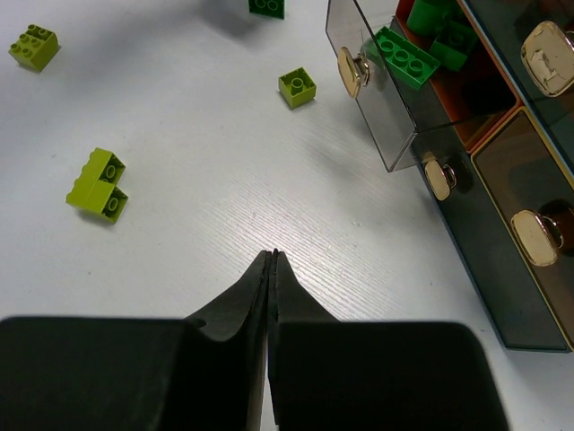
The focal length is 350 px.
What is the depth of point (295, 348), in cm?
3.2
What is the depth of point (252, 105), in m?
0.410
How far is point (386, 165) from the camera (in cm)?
28.9
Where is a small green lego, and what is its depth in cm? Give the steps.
Position in the image: (34, 48)
Edges: (22, 63), (49, 30)
Apparent span = √((49 − 22)² + (63 − 30)²) = 43 px
Physical span ≈ 5.1 cm
Depth = focal length × physical span ÷ apparent span = 350 × 5.1 ÷ 43 = 41.5 cm
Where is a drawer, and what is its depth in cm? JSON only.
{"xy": [529, 188], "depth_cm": 24.3}
